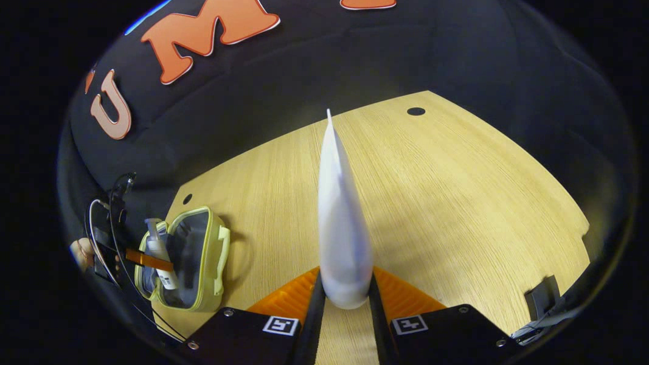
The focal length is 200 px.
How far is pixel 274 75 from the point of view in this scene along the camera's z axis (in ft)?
1.454

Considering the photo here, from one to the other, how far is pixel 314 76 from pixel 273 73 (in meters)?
0.117

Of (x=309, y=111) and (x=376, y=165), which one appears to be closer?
(x=376, y=165)

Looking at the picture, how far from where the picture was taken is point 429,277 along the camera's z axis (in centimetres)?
21.1

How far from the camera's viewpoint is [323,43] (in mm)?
386

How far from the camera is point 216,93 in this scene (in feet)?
1.428

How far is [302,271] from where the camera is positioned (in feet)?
0.969

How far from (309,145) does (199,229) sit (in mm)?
411

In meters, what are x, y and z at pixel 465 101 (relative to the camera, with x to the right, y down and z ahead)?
(0.511, -0.345, 0.517)

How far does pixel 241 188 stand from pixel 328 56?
0.479m

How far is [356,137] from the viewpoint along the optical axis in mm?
491

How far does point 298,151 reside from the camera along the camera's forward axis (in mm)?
538

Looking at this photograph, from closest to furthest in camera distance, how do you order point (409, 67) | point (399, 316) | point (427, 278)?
point (399, 316) < point (427, 278) < point (409, 67)

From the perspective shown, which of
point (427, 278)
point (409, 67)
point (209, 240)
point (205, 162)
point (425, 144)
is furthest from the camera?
point (205, 162)

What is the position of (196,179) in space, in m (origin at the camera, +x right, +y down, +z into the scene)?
(-0.533, -0.013, 0.679)

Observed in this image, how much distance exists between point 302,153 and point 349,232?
44.0 centimetres

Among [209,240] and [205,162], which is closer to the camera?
[209,240]

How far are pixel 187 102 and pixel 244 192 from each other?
1.180 ft

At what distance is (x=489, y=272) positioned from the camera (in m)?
0.171

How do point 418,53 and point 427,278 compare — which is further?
point 418,53

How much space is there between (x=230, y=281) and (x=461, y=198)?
47.5cm

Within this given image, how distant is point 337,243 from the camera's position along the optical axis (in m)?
0.107

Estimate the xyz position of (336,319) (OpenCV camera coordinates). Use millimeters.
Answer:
(12, 219, 209)
